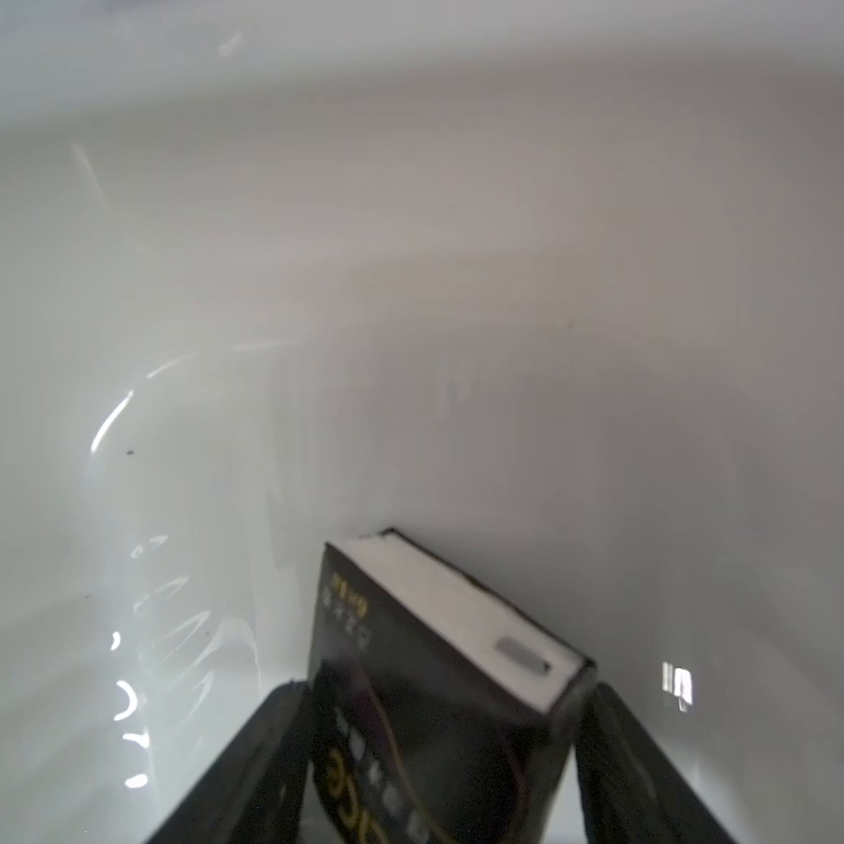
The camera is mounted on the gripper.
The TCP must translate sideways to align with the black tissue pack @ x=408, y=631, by 0.7 centimeters left.
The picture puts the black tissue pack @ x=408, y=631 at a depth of 7.8 centimeters.
